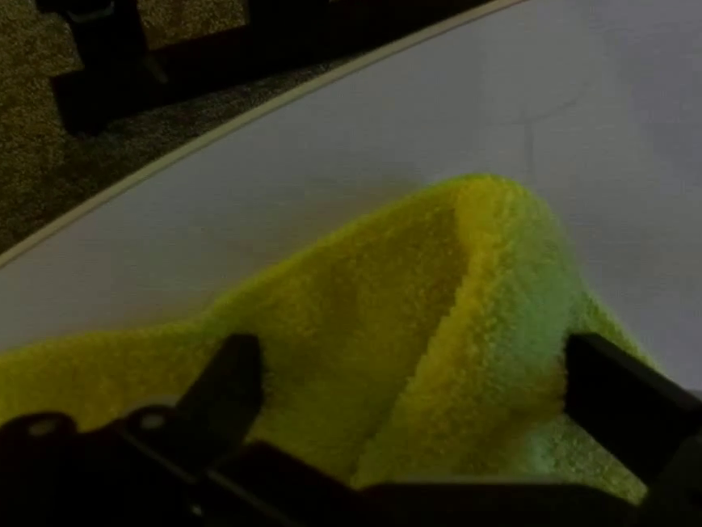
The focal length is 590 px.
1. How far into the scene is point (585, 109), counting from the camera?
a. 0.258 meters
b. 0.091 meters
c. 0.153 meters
c.
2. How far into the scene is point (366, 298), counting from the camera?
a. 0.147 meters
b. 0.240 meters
a.
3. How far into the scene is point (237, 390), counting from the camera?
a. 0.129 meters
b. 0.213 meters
a.
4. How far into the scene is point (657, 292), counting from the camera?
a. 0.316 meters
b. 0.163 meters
b.
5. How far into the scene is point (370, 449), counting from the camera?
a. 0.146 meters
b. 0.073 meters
a.
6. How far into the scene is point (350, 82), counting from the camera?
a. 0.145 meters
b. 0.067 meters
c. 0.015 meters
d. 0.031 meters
a.
